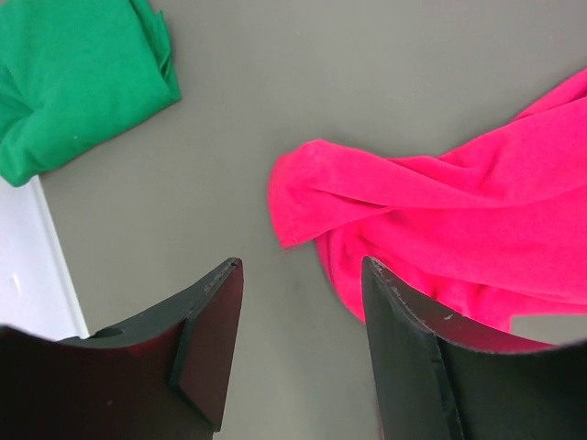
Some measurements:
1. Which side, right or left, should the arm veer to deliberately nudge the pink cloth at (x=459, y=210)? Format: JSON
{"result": "right"}
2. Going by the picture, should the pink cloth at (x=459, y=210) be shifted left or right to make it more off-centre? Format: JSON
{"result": "right"}
